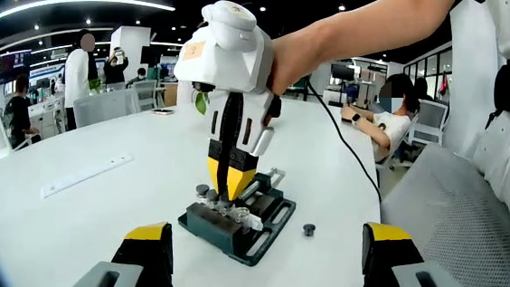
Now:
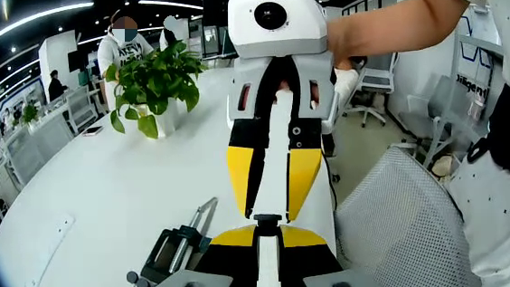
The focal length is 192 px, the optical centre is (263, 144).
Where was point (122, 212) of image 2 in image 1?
[191, 165]
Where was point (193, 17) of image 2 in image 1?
hidden
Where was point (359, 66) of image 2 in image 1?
[412, 114]
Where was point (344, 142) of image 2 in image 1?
[386, 192]
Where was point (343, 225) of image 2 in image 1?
[386, 210]
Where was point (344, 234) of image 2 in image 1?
[387, 216]
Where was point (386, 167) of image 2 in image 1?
[423, 156]
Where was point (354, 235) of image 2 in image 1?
[396, 214]
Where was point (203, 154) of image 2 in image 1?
[274, 147]
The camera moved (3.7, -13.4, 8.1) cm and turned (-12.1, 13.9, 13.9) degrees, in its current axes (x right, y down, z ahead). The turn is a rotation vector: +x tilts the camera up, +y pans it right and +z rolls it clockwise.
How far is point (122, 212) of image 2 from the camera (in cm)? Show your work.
Same point in image 1: (191, 165)
Lens distortion: too large to triangulate
Estimated depth ≈ 32.1 cm
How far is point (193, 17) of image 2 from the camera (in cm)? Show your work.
Same point in image 1: hidden, so can't triangulate
Estimated depth ≈ 453.1 cm
